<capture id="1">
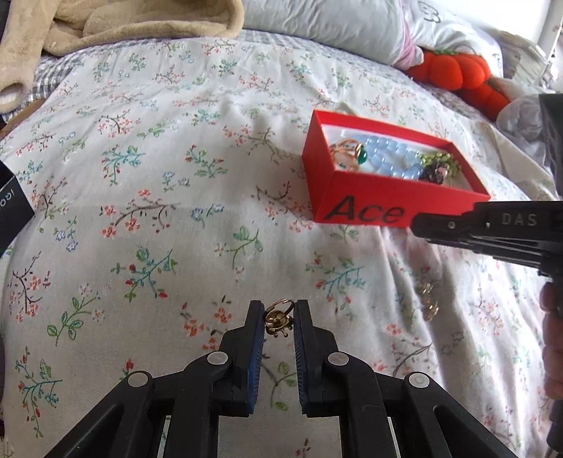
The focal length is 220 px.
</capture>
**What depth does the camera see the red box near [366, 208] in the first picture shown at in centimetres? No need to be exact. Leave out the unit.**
20

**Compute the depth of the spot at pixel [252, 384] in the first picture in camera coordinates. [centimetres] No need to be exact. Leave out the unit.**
7

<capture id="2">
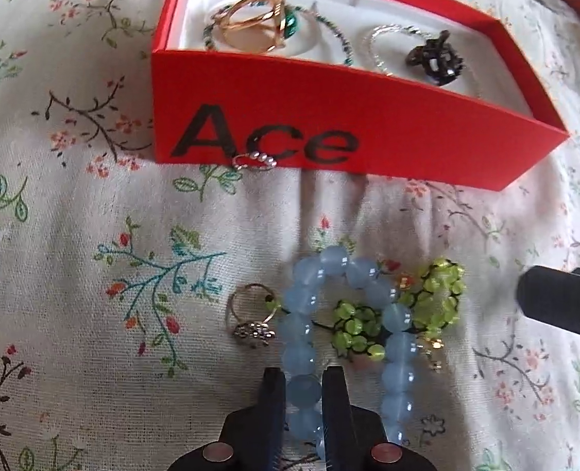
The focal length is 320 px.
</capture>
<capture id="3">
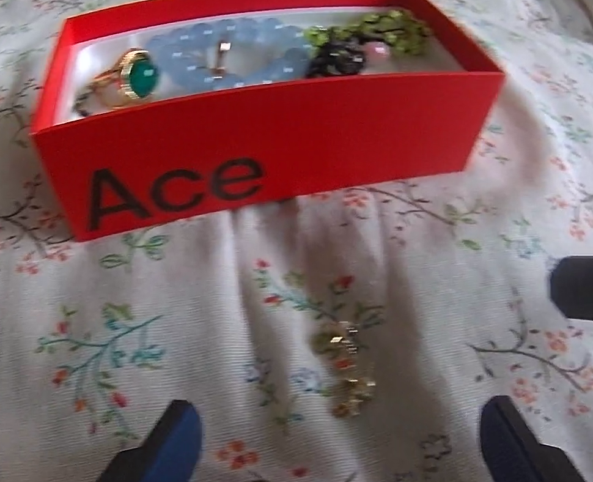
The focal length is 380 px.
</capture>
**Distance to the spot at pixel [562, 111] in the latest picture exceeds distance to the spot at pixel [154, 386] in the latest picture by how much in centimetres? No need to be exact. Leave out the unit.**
13

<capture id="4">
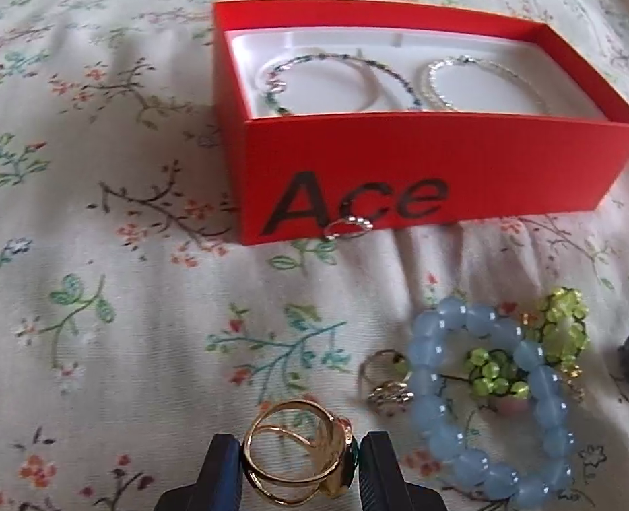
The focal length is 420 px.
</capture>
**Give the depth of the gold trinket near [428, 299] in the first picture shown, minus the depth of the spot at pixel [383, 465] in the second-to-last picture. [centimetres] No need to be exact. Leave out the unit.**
7

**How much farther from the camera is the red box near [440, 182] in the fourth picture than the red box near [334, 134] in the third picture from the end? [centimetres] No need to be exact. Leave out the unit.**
4

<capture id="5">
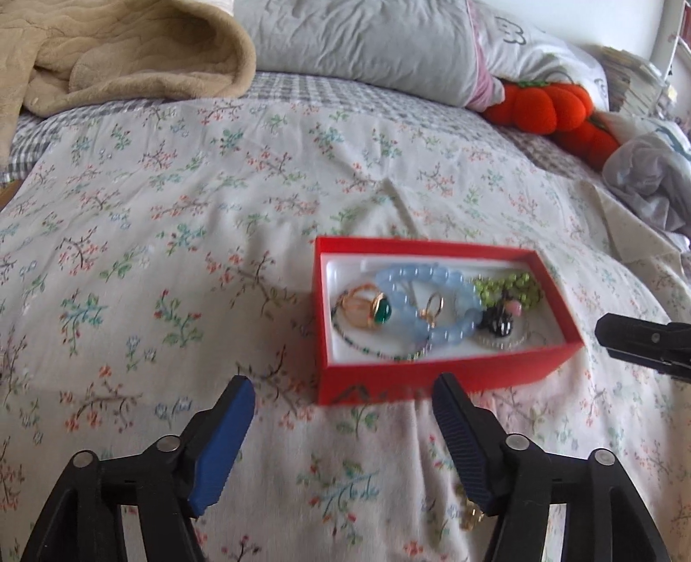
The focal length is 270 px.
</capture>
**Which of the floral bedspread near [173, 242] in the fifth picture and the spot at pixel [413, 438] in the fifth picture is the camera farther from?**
floral bedspread near [173, 242] in the fifth picture

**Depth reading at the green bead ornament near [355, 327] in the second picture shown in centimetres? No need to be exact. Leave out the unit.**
13

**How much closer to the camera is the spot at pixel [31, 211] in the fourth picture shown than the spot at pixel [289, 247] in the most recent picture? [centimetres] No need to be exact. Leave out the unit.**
9

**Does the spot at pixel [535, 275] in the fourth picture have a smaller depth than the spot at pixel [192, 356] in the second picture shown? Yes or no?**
No

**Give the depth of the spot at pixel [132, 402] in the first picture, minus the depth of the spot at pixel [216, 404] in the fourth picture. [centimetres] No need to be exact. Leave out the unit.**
-9

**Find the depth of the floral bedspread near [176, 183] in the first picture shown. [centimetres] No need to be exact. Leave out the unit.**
20

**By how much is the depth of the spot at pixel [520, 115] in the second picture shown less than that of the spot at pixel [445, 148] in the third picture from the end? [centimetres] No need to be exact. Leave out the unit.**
6

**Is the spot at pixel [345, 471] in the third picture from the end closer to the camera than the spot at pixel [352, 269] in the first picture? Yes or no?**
Yes

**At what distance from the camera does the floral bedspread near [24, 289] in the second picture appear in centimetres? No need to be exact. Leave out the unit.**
10

